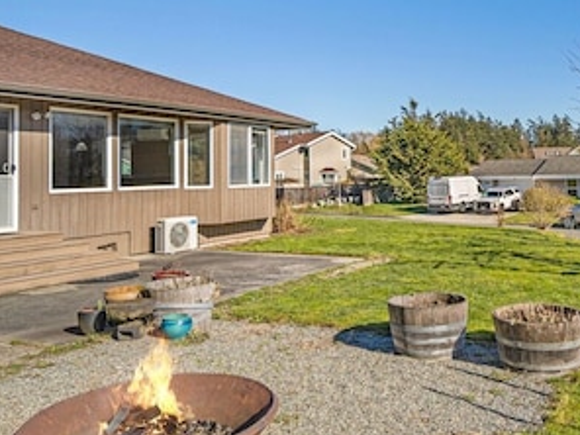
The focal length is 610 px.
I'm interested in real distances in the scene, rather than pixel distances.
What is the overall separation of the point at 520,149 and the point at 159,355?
191ft

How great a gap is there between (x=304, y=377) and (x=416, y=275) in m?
5.13

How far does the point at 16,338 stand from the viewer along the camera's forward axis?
684 cm

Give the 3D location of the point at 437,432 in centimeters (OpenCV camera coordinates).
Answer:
(96, 141, 377)

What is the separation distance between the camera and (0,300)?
8800mm

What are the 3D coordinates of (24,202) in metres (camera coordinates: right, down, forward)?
(-4.20, -0.19, 11.14)

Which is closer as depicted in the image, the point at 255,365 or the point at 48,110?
the point at 255,365

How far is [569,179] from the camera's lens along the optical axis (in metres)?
38.7

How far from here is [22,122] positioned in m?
11.2

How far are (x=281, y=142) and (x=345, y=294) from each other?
40.7 m

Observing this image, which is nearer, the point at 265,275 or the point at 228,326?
the point at 228,326

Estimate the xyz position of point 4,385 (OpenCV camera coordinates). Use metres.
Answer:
(-2.18, 1.35, 5.29)

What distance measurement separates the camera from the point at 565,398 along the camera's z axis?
412 cm

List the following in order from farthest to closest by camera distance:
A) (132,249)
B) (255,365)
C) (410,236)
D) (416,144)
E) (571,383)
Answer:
(416,144), (410,236), (132,249), (255,365), (571,383)

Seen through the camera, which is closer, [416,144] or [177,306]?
[177,306]

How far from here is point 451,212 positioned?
1368 inches

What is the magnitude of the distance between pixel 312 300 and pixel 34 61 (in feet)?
25.9

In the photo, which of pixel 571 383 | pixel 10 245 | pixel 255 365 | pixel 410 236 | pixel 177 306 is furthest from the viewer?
pixel 410 236

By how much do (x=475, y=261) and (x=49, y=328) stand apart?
25.1ft

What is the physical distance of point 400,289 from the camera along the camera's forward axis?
28.4 ft

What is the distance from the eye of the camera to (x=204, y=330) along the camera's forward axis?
6734mm

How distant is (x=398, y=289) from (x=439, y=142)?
3526 cm

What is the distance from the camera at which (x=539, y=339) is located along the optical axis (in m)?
4.61
